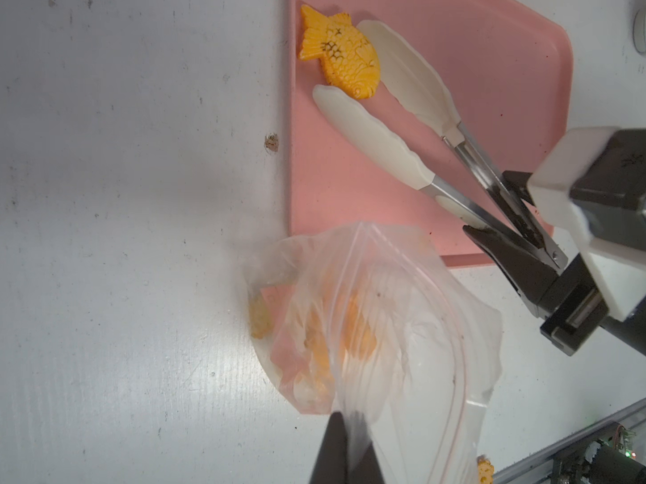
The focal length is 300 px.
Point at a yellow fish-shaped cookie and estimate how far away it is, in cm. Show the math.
Location: (334, 43)
Endpoints: (322, 68), (356, 28)
Span in the image = sqrt((356 - 322)^2 + (68 - 28)^2) = 52 px
True span ≈ 3.6 cm
Depth = focal length * true span / span in the image = 300 * 3.6 / 52 = 20.8 cm
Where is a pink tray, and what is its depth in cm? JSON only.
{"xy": [498, 52], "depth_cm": 28.4}
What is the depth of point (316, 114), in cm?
21.3
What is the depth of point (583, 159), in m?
0.119
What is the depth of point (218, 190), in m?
0.193
